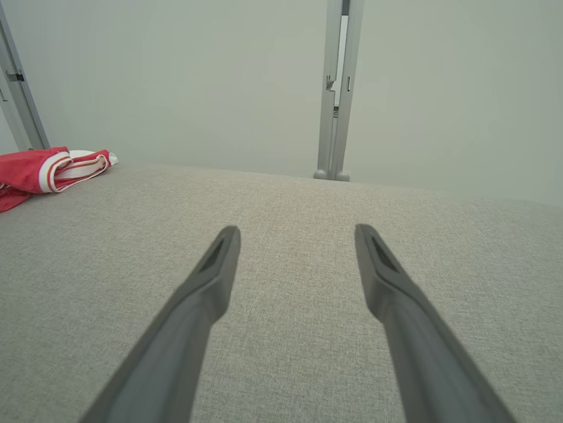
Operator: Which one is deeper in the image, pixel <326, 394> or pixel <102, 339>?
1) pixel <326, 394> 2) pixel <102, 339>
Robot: 2) pixel <102, 339>
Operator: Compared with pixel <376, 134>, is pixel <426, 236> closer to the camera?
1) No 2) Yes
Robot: 2) Yes
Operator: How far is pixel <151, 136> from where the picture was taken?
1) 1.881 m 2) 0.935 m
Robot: 2) 0.935 m
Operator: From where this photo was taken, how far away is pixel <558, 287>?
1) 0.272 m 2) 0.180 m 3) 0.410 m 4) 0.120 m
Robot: 1) 0.272 m
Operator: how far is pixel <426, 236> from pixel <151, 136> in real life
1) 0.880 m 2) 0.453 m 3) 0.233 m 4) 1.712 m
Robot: 1) 0.880 m
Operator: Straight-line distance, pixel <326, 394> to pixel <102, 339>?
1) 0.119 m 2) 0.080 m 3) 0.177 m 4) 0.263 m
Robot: 3) 0.177 m
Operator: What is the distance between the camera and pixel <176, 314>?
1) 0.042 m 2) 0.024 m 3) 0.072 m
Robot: 3) 0.072 m
